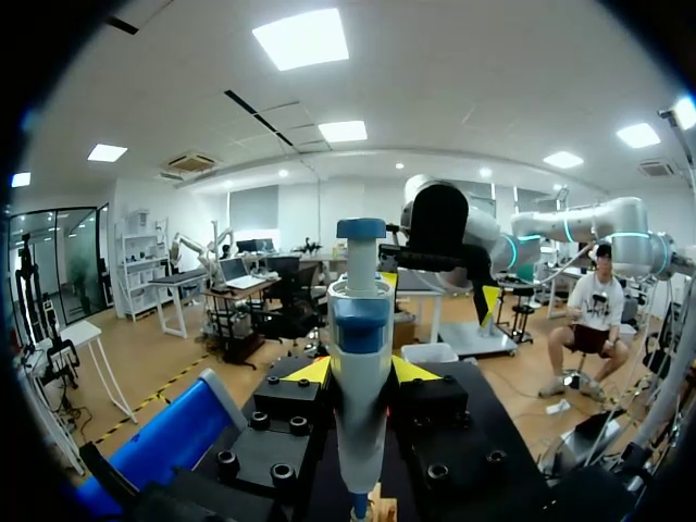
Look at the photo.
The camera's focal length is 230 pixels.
1. please estimate depth for the point at (328, 176)
Use m. Number only.
4.96
2. Estimate depth: the point at (471, 324). Use m. Number only.
2.57
3. How far would I have to move to get from the point at (179, 172) to the point at (485, 389) in a straight line (m)? Number only.
5.07
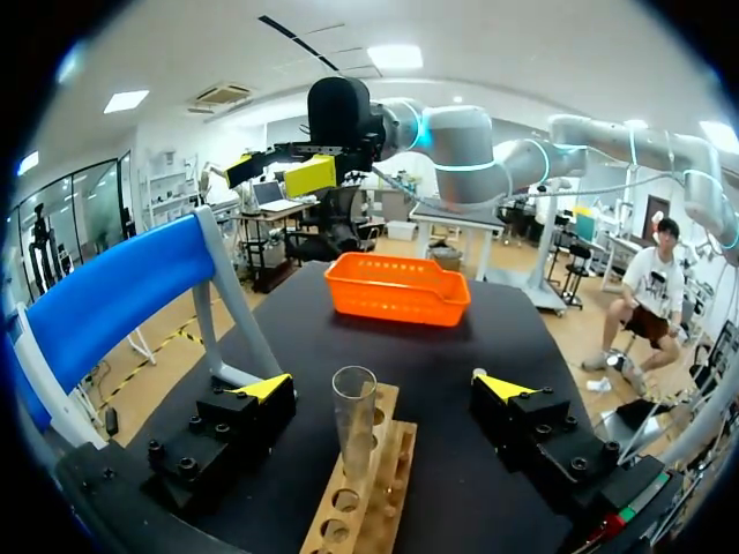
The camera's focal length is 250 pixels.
4. please estimate depth for the point at (366, 326)
Use m. Number only.
0.49
5. Estimate depth: the point at (263, 109). Use m. Number only.
3.42
6. How far would I have to move to get from the point at (579, 253) to the point at (271, 103) in a straight line (m)? Number only.
5.26
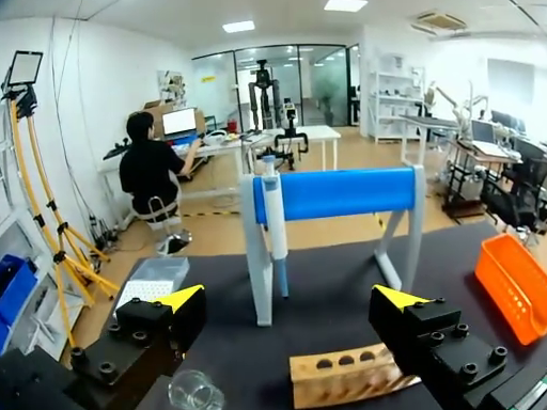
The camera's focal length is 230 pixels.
7. please estimate depth for the point at (317, 145)
Use m. Number only.
4.15
8. Estimate depth: the point at (327, 34). Use m. Number only.
4.30
9. How far would I have to move to get from the point at (167, 41) to the point at (188, 52) in a straight line (m)? Number only.
1.21
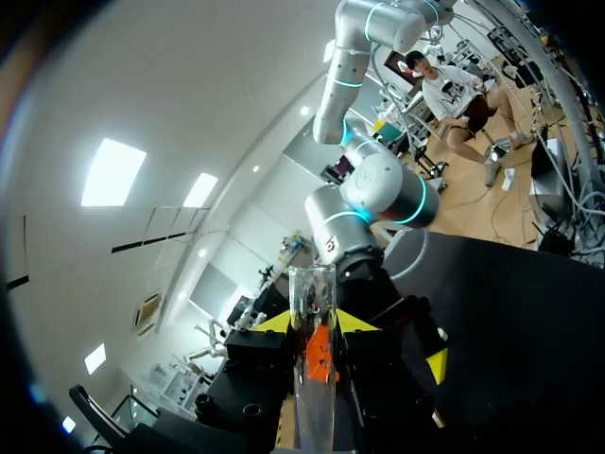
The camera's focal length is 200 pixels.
10. please estimate depth for the point at (458, 323)
Use m. Number only.
0.27
11. Estimate depth: the point at (405, 86). Use m. Number only.
4.48
12. How far would I have to move to get from the point at (202, 301) to the point at (202, 240) in a straight line (m)? Number only.
2.62
